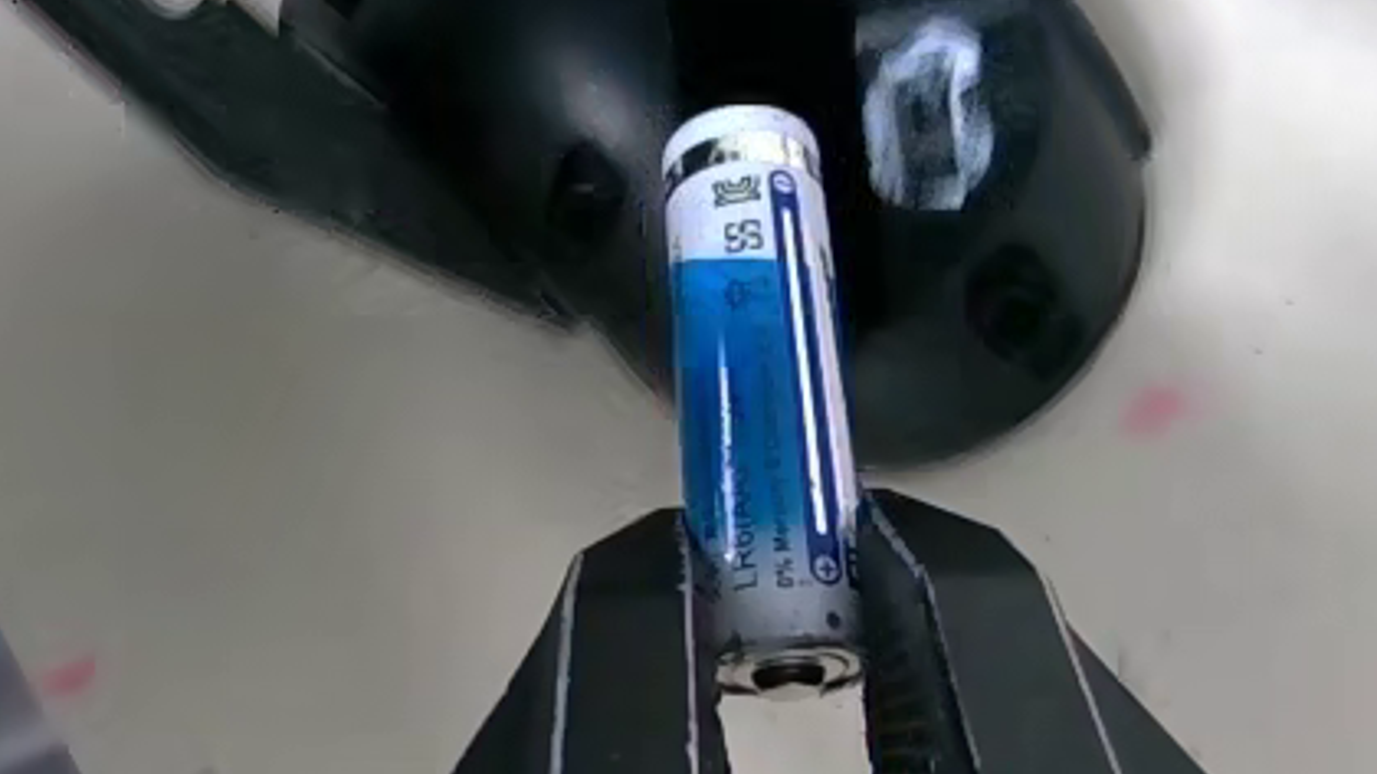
Question: What's the actual width across the battery seen at [762, 382], in cm?
Answer: Around 1.3 centimeters across.

